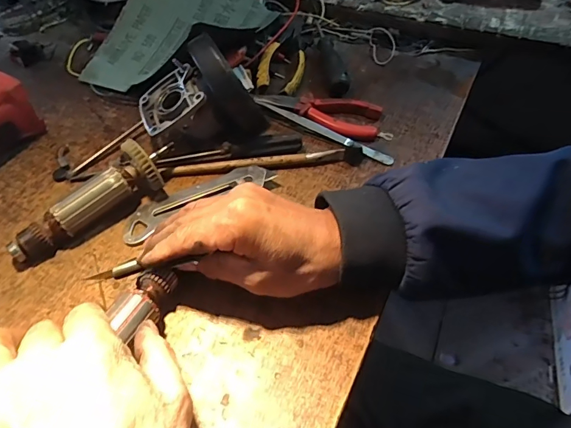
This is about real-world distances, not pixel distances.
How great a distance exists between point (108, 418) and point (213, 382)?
0.327ft

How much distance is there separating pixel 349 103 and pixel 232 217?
0.244m

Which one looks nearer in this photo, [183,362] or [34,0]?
[183,362]

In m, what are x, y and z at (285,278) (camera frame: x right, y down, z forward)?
(-0.001, 0.042, 0.285)

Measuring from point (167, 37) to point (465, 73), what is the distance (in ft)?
1.194

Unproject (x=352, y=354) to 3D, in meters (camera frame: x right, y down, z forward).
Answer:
(0.045, 0.095, 0.299)

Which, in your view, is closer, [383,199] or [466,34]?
[383,199]

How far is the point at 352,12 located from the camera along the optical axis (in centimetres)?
55.3

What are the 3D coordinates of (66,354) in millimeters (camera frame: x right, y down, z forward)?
(-106, 67, 206)

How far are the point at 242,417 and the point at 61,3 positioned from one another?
631 millimetres

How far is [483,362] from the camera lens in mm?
1099

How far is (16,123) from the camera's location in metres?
0.397

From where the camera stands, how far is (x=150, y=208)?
0.366 metres

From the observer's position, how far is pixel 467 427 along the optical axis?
0.506 meters

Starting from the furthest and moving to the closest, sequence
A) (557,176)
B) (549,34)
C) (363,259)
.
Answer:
(549,34) → (557,176) → (363,259)

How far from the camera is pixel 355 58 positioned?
528 mm

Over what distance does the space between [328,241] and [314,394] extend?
9.8cm

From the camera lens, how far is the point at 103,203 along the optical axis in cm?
34.5

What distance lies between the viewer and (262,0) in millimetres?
581

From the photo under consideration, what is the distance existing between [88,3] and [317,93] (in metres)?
0.367

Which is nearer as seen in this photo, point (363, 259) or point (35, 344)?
point (35, 344)

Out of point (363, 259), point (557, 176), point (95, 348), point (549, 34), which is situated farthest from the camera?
point (549, 34)

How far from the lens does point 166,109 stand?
15.53 inches
